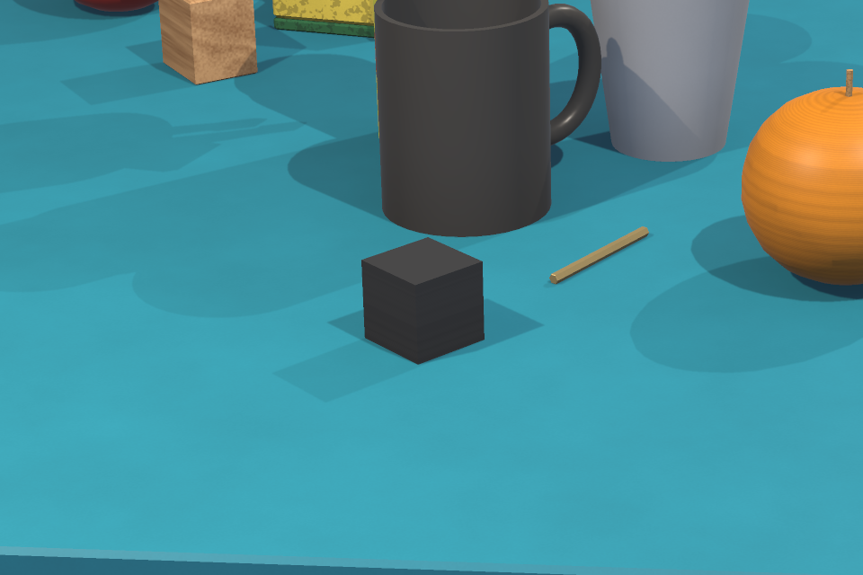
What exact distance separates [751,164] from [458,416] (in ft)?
0.54

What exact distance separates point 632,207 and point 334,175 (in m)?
0.13

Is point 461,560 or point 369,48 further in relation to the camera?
point 369,48

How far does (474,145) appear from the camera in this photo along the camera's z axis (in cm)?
101.9

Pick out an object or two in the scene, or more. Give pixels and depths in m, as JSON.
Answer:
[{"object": "cube", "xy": [422, 300], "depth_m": 0.918}]

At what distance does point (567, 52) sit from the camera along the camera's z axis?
49.04 inches

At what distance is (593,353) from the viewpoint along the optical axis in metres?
0.93

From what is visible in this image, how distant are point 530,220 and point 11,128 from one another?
0.27 meters

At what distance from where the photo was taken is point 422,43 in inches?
39.59

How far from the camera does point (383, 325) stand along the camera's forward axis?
0.94 metres

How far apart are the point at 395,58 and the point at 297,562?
0.28 meters

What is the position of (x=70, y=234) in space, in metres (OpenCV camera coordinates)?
(-0.149, -0.022, 1.051)

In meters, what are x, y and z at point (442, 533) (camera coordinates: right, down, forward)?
(0.004, 0.078, 0.811)

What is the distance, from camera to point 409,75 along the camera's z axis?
1.01 m

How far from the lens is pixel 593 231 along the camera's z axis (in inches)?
40.80

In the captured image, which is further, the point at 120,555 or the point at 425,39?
the point at 425,39

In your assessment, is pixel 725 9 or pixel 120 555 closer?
pixel 120 555

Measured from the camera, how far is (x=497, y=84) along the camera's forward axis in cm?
101.1
